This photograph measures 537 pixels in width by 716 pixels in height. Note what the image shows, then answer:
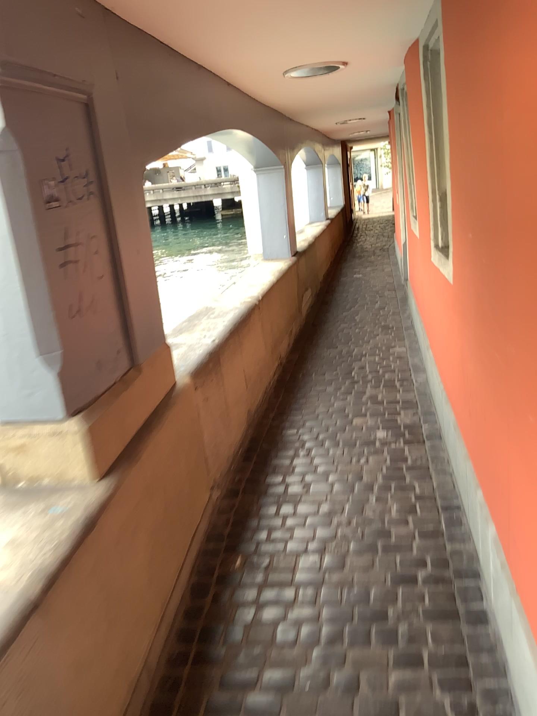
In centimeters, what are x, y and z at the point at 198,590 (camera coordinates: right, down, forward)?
(-26, 90, 224)

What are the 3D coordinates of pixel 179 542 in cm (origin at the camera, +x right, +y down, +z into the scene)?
(-34, 74, 230)

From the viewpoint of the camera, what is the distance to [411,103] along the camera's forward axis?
3.48 metres

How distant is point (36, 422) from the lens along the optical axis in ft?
5.59

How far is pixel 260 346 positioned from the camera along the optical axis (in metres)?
4.03

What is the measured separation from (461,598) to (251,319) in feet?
7.41

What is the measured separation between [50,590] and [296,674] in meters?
0.88

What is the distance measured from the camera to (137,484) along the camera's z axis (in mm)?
1918

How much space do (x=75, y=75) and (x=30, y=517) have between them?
1.27 meters

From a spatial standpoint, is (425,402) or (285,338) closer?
(425,402)

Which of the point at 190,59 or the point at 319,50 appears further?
the point at 319,50

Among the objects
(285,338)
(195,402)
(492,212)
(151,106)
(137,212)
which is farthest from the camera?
(285,338)

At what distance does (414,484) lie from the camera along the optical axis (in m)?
2.80

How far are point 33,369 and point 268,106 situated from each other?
362cm

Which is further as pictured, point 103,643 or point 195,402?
point 195,402

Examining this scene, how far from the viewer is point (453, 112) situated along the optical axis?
2.04 meters

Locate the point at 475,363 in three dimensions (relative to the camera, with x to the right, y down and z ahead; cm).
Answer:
(65, 4, 187)

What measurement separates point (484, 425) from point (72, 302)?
133 cm

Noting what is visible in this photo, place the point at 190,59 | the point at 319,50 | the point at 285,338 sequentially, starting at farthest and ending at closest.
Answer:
the point at 285,338 → the point at 319,50 → the point at 190,59

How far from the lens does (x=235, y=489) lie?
2949 millimetres

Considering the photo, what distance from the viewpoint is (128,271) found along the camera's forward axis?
7.08 feet

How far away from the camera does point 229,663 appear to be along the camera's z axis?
6.23 ft

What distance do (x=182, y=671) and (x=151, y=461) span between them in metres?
0.67
